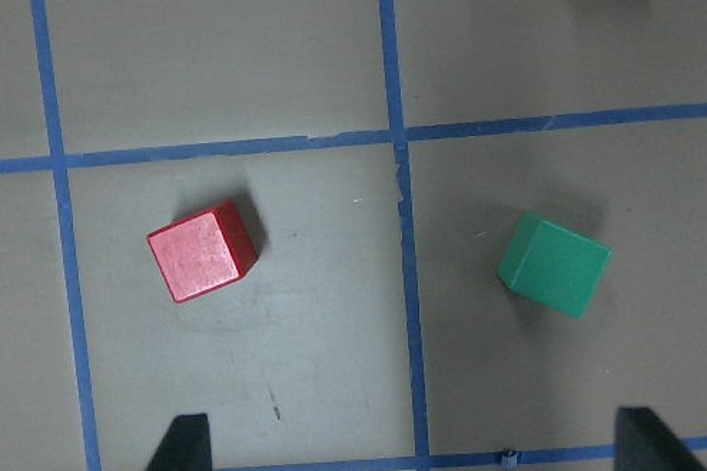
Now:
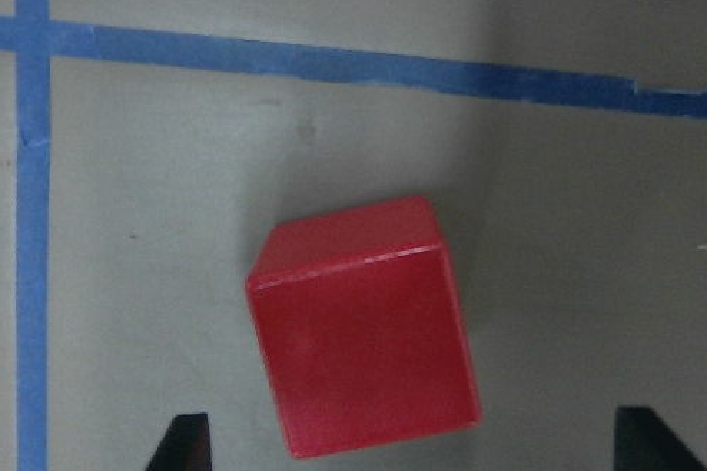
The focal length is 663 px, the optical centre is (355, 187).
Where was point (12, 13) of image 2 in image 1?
[48, 154]
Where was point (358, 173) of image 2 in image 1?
[202, 195]
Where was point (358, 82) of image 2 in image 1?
[194, 156]
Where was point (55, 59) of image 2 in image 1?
[69, 170]
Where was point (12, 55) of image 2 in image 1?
[50, 171]
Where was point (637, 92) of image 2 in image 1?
[309, 139]
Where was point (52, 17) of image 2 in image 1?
[65, 153]
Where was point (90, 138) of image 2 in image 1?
[88, 199]
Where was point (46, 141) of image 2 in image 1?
[70, 204]
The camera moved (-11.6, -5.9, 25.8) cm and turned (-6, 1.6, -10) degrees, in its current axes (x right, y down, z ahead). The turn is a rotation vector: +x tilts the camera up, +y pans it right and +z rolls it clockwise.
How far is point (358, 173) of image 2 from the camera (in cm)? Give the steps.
Same point in image 1: (202, 195)
Lens distortion: small
With the camera's turn undone = (202, 195) rotated by (6, -1.6, 10) degrees = (188, 97)
Parallax in x = 188 - 358 = -170 px
Pixels from centre = 188 - 355 = -167 px
Depth = (focal length * move right - pixels from centre * move ahead) / parallax = (663 * (-11.6) - (-167) * 25.8) / (-170) = (-7690.8 - (-4308.6)) / (-170) = -3382.2 / (-170) = 19.9 cm
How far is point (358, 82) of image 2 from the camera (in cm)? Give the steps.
Same point in image 1: (194, 156)
Lens distortion: small
With the camera's turn undone = (194, 156) rotated by (6, -1.6, 10) degrees = (186, 56)
Parallax in x = 186 - 358 = -172 px
Pixels from centre = 186 - 355 = -169 px
Depth = (focal length * move right - pixels from centre * move ahead) / parallax = (663 * (-11.6) - (-169) * 25.8) / (-172) = (-7690.8 - (-4360.2)) / (-172) = -3330.6 / (-172) = 19.4 cm
